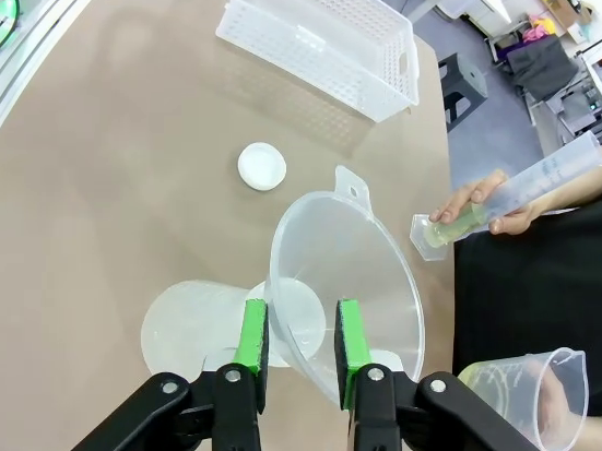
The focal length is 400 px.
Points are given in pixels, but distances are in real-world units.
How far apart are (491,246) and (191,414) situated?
55.7cm

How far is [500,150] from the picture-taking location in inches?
110.72

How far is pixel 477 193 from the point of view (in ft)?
1.390

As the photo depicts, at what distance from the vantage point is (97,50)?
0.369 m

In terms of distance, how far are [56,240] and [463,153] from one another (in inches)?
101.01

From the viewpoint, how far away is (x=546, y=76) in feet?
10.455

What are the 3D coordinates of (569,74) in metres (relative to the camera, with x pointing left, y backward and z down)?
(-2.642, -3.059, -1.465)

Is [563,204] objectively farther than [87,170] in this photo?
Yes

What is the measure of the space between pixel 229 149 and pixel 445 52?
305.8 cm

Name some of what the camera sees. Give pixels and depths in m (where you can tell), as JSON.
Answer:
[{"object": "measuring cylinder", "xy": [450, 229], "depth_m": 0.484}, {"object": "small white round stopper", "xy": [261, 166], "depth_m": 0.424}, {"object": "conical flask", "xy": [193, 323], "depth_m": 0.337}, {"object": "clear funnel", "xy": [357, 253]}, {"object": "beaker", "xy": [504, 381]}]

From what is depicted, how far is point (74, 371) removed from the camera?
0.879 ft

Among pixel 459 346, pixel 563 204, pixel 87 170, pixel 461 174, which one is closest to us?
pixel 87 170

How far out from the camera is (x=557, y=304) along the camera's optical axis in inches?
17.20

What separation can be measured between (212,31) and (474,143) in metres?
2.545

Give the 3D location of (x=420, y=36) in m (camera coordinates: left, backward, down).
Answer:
(-0.930, -2.743, -1.458)

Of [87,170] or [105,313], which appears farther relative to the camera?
[87,170]

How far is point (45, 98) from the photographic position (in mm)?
322

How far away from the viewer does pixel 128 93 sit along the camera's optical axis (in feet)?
1.230
